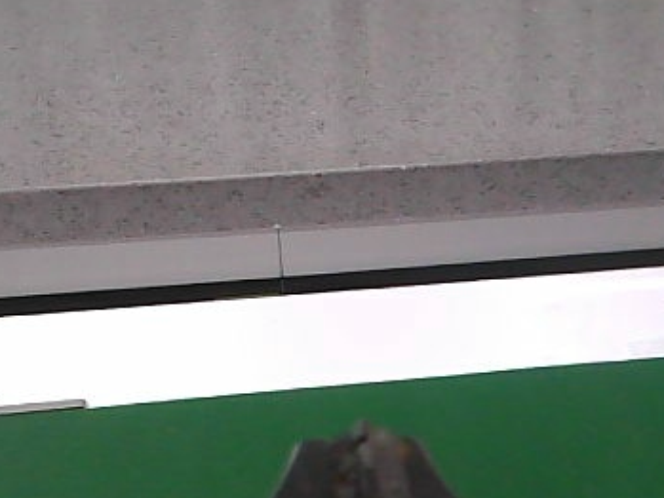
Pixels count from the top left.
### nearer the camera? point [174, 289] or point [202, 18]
point [174, 289]

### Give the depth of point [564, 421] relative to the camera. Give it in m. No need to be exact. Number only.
0.42

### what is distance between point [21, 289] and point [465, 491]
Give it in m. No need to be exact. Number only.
0.35

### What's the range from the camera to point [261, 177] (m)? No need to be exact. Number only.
0.57

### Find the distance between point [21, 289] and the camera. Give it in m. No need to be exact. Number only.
0.62

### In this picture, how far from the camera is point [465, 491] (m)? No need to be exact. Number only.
0.39

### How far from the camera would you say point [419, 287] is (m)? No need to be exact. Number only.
0.62

